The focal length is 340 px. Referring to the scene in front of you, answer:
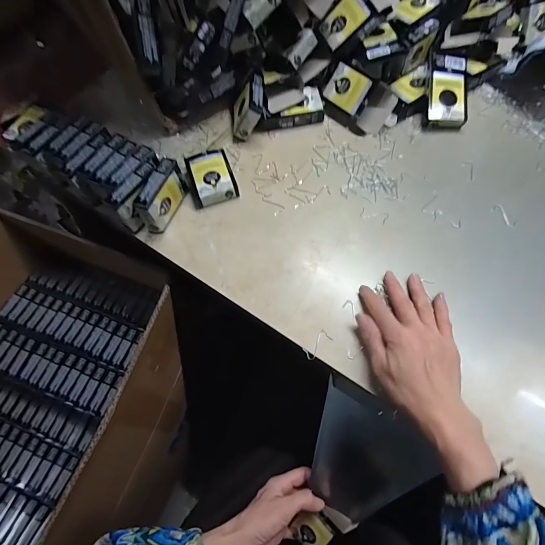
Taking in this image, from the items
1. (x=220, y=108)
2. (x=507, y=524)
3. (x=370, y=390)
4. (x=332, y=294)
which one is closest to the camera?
(x=507, y=524)

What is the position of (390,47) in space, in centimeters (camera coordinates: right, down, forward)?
(16.1, -29.9, 47.5)

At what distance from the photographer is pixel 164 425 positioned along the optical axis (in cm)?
54.5

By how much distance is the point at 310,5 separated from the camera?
0.481m

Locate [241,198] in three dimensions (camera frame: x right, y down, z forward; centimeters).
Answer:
(-3.8, -9.6, 46.7)

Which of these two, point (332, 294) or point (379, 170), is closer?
point (332, 294)

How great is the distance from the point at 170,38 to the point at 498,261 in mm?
461

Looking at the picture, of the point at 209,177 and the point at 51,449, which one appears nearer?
the point at 209,177

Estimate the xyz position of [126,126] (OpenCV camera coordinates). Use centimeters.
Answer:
(-21.9, -21.7, 55.7)

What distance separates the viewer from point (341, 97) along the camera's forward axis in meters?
0.501

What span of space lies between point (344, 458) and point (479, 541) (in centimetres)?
16.5

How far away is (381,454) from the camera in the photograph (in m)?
0.338

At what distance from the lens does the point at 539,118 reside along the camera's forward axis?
47.7cm

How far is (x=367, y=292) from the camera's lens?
37.6cm

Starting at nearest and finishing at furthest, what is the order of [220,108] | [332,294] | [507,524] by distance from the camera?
1. [507,524]
2. [332,294]
3. [220,108]

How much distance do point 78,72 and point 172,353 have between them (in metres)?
0.465

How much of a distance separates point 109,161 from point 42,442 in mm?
476

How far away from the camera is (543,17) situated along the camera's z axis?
1.652 ft

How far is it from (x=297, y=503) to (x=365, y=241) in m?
0.313

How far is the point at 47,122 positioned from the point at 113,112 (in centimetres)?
11.4

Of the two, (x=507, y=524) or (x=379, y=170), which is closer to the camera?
(x=507, y=524)

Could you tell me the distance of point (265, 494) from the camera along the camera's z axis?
1.223 feet

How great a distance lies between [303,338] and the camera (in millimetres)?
367
